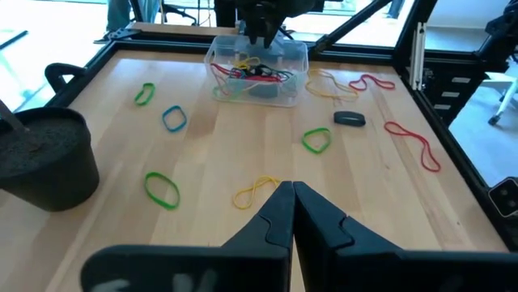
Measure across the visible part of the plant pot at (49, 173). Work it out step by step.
Real size ≈ 13.6 cm
Edges: (49, 107), (49, 210)
Size in the image = 210 − 107 = 103 px
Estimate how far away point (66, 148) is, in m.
0.32
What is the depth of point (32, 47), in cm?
242.6
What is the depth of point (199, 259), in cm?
3.5
